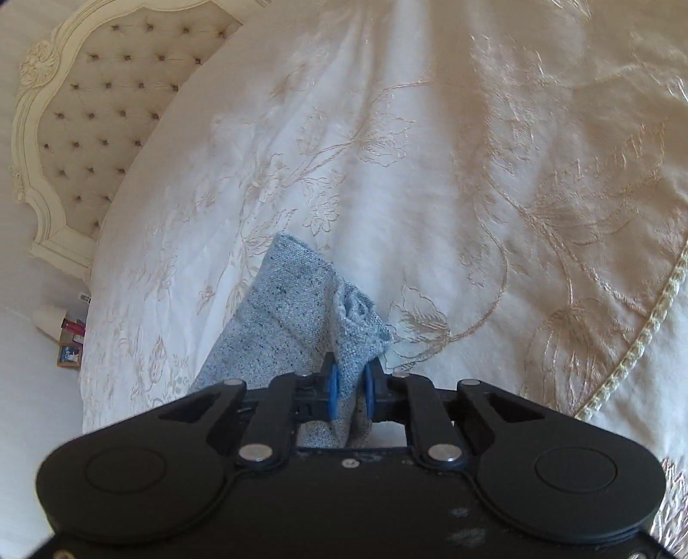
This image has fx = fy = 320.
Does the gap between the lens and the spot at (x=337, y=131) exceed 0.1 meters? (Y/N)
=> Y
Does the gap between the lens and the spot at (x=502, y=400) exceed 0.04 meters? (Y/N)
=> Y
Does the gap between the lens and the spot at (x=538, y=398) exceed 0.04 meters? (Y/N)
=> Y
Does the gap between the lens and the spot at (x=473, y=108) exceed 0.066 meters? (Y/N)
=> Y
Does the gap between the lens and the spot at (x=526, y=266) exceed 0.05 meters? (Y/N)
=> Y
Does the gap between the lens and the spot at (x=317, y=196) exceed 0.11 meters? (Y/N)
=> Y
